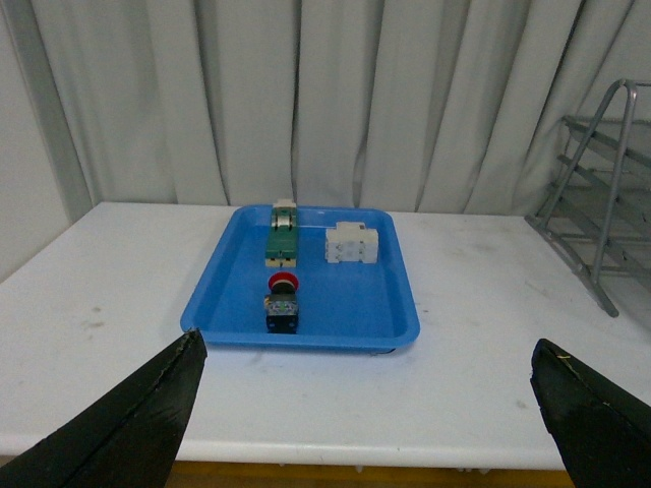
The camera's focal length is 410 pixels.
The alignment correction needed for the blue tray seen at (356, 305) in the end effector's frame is 3 centimeters to the right and 26 centimeters down.
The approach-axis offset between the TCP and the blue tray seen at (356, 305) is 34 centimeters.
